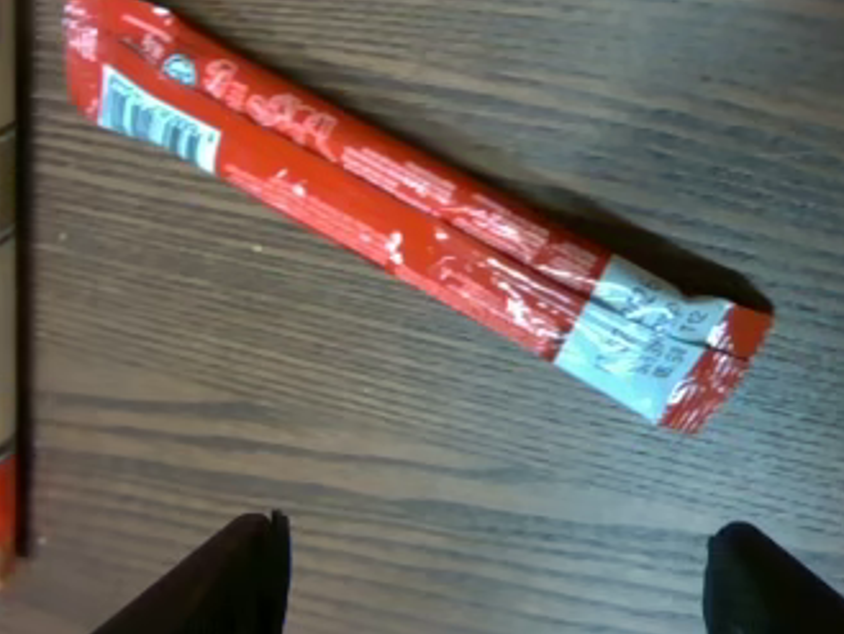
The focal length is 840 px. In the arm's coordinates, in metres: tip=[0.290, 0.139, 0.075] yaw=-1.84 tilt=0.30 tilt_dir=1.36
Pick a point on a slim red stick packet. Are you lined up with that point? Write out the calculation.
Slim red stick packet: pixel (652, 345)
Going straight down, the gripper lands at: (617, 279)
Error right in the picture: about 0.007 m
Error up in the picture: about -0.014 m
Picture right, in the arm's axes = (cos(yaw), sin(yaw)) = (cos(-1.84), sin(-1.84)) = (-0.266, -0.964)
Picture up, in the arm's axes = (-sin(yaw), cos(yaw)) = (0.964, -0.266)
Move = error right * picture right + error up * picture up = 0.007 * (-0.266, -0.964) + (-0.014) * (0.964, -0.266) = (-0.015, -0.003) m
New position = tip + move = (0.290, 0.139) + (-0.015, -0.003) = (0.275, 0.136) m
Distance to move = sqrt((-0.015)^2 + (-0.003)^2) = 0.015 m
Lined up (within 0.02 m)? 0.015 < 0.02, so yes
